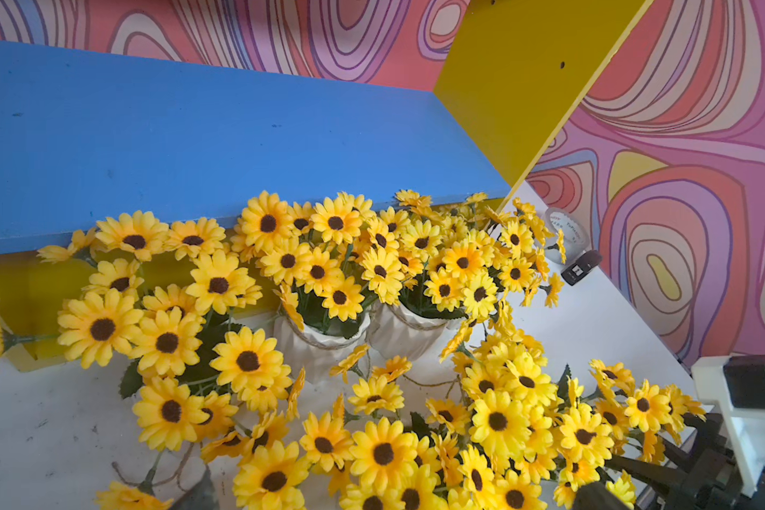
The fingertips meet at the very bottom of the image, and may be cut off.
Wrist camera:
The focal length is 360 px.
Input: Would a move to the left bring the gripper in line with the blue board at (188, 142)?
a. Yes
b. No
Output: a
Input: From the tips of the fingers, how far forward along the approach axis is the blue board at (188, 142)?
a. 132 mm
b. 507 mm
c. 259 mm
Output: c
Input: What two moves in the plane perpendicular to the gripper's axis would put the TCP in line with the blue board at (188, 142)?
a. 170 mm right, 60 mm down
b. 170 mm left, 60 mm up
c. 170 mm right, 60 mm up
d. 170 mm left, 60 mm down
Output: b
